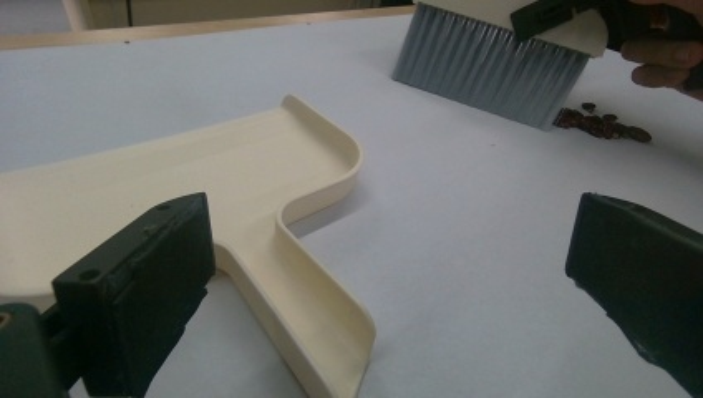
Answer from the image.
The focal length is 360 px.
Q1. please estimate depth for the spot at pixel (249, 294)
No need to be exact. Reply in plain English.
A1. Roughly 5in from the viewpoint.

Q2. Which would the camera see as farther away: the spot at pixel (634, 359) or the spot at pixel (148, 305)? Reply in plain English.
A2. The spot at pixel (634, 359) is the farther one.

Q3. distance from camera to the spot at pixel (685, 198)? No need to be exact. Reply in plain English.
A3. Close to 10in.

